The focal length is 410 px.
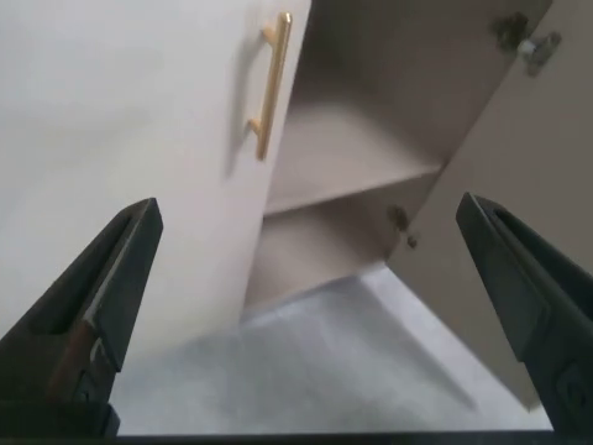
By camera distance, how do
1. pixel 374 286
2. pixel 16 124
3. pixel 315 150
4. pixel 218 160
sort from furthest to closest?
pixel 374 286 → pixel 315 150 → pixel 218 160 → pixel 16 124

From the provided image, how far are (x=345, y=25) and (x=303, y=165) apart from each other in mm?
420

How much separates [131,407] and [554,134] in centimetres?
85.0

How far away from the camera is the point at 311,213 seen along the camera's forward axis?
99.2cm

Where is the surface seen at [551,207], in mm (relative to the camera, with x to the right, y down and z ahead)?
(391, -24, 627)

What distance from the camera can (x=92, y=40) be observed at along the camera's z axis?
28.1cm

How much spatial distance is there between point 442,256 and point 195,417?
0.581 meters

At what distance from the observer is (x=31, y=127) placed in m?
0.307

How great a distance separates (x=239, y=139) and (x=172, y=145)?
0.073 meters

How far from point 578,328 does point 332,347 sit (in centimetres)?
88.4

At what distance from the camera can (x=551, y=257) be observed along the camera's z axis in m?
0.102

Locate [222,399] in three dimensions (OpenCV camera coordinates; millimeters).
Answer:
(-148, 355, 793)

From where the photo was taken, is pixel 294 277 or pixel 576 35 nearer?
pixel 576 35

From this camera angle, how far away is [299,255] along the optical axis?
91.8 centimetres

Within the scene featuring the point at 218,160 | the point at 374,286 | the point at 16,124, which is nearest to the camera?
the point at 16,124

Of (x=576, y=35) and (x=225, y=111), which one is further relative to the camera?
(x=576, y=35)

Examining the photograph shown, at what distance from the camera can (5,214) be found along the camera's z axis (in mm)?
355

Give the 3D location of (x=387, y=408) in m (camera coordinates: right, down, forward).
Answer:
(0.198, 0.407, 0.878)

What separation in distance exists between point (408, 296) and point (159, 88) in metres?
0.887

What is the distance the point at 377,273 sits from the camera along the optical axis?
1.079 m

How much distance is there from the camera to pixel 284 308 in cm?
94.7

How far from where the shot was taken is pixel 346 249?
96.7cm

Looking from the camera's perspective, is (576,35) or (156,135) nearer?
(156,135)
